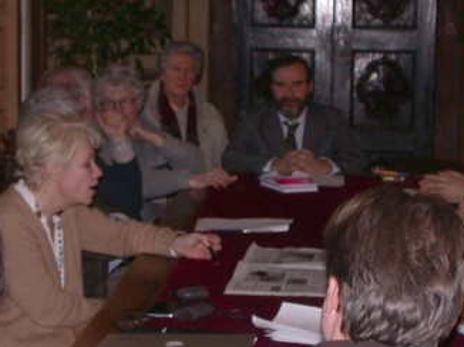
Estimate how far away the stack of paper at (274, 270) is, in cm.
318.6
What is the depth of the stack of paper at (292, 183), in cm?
479.3
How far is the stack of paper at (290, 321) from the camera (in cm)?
265.6
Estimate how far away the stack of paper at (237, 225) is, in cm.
388.5
